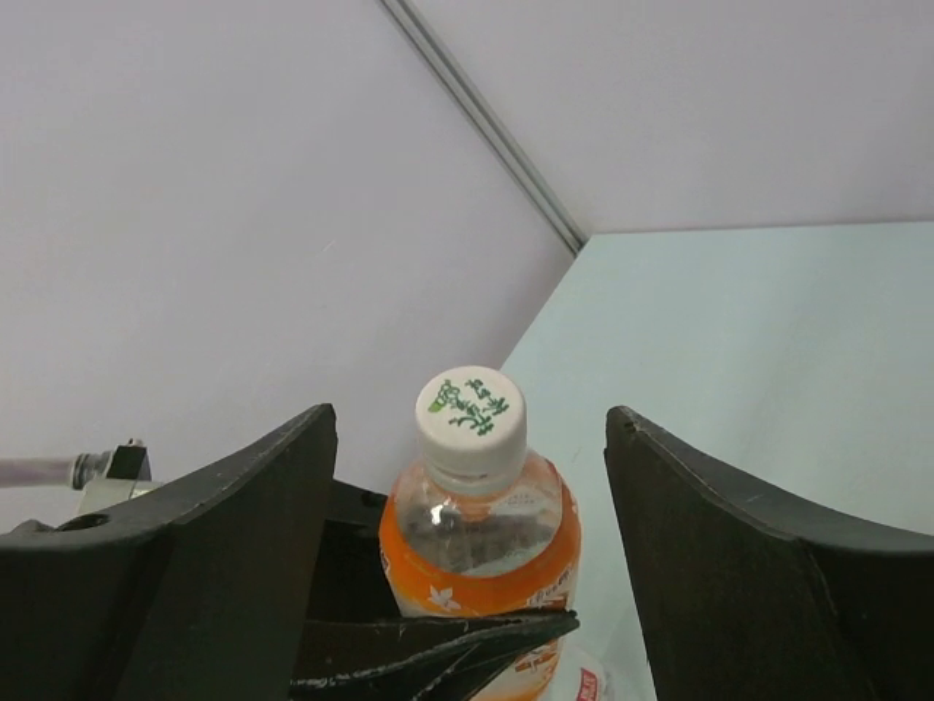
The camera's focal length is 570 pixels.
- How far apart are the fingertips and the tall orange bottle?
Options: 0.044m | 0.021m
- 0.044m
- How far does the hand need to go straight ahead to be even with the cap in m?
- 0.006m.
